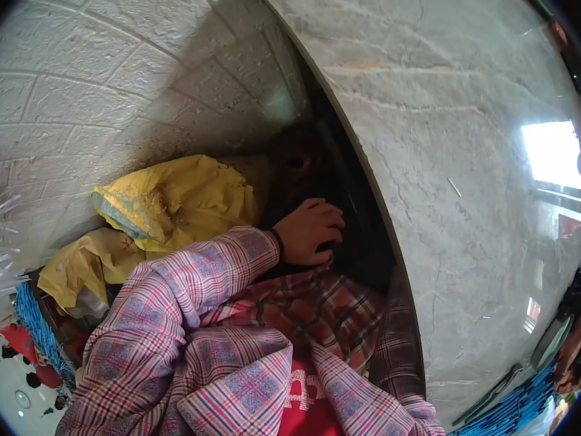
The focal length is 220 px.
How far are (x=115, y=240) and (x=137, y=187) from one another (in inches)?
15.92

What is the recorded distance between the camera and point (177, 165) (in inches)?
17.67

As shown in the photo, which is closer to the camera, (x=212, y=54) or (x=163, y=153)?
(x=212, y=54)

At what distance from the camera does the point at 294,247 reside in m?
0.366

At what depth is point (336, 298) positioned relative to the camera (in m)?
0.473

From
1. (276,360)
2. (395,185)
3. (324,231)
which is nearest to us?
(395,185)

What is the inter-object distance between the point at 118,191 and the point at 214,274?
29.5cm

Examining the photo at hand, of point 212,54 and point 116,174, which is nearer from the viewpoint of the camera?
point 212,54

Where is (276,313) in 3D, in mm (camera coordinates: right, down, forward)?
(-24, 166, 362)

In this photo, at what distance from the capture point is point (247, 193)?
63.7 cm

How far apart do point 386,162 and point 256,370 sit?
19.3cm

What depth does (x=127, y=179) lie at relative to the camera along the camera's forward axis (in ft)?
1.178

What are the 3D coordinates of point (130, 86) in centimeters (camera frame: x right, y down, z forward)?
(-20.6, -17.3, 19.6)

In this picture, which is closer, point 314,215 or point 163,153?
point 314,215

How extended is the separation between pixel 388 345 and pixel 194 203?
54.1cm

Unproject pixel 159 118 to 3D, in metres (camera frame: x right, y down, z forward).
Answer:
(-0.231, -0.178, 0.318)

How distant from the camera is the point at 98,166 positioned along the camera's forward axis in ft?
1.045

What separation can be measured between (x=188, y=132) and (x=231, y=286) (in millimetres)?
358

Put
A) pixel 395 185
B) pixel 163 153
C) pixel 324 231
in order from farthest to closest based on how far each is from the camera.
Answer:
1. pixel 163 153
2. pixel 324 231
3. pixel 395 185

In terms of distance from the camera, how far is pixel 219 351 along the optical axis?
0.179 metres

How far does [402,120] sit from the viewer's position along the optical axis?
12.7 centimetres

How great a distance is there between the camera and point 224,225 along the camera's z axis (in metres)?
0.636

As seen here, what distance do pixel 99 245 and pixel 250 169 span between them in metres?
0.565
